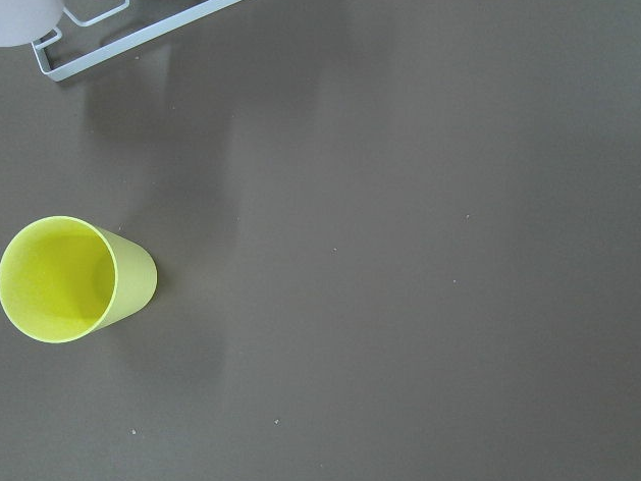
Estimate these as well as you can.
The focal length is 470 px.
Question: Checking: how far is the point at (392, 98) from my camera right now? No need to be exact. Tell me briefly.
Answer: 0.36 meters from the camera.

Question: Depth of the point at (556, 369) from the viewer? No need to be exact. Tell me briefly.
Answer: I'd estimate 0.34 meters.

Question: distance from camera to the point at (55, 155)? No need to be exact. Tell me briefly.
Answer: 0.38 meters, roughly.

Question: Tell me the distance from the camera to the point at (559, 341). No need to be exact. Tell me briefly.
Answer: 0.34 meters.

Question: Estimate how far from the lens the point at (434, 350) is. No need to be exact. Tell me briefly.
Answer: About 0.34 meters.

Question: In this image, is the point at (146, 15) over 0.2 meters away from the camera?
Answer: yes

